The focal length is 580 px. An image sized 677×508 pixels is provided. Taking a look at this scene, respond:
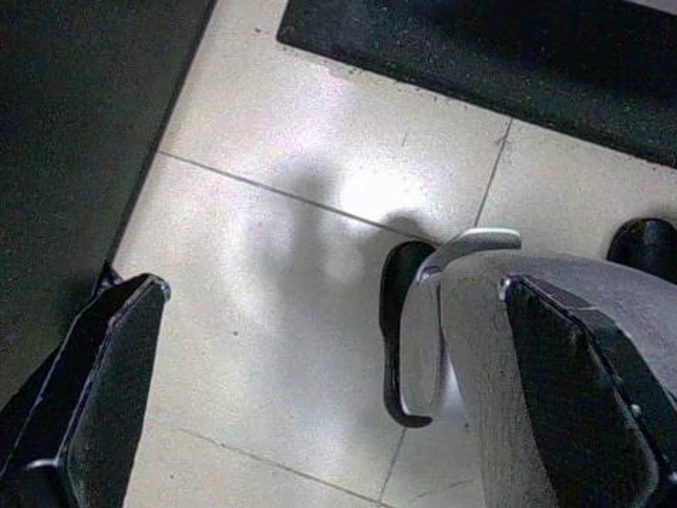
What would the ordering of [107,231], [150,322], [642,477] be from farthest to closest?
[107,231] > [150,322] > [642,477]

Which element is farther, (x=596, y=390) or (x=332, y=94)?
(x=332, y=94)

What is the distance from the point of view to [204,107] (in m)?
0.604

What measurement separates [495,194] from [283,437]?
340 millimetres

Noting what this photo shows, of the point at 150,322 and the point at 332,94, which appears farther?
the point at 332,94

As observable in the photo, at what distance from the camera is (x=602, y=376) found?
82 mm

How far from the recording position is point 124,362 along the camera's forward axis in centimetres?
8.5

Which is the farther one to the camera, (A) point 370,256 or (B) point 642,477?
(A) point 370,256

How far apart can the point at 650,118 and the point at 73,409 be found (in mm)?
633

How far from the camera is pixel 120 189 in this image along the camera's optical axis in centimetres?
56.0

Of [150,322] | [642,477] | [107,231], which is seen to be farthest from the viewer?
[107,231]

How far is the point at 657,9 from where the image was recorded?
573 millimetres

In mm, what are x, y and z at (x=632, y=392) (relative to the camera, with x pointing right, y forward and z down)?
(38, 78, 18)

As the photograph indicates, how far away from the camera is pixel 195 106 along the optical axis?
60.4 cm

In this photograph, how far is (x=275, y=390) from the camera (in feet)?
2.060

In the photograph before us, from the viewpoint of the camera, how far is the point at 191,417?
629 mm

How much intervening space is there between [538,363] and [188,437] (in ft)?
1.940

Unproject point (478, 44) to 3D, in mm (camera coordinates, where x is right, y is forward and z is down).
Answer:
(140, 581, -210)

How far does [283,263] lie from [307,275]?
0.028 metres

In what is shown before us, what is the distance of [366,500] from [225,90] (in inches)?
18.10

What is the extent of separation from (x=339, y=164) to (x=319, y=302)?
14.7cm

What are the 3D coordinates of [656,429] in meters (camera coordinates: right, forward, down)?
(0.038, 0.074, 0.021)

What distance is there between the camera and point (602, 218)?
0.605 meters
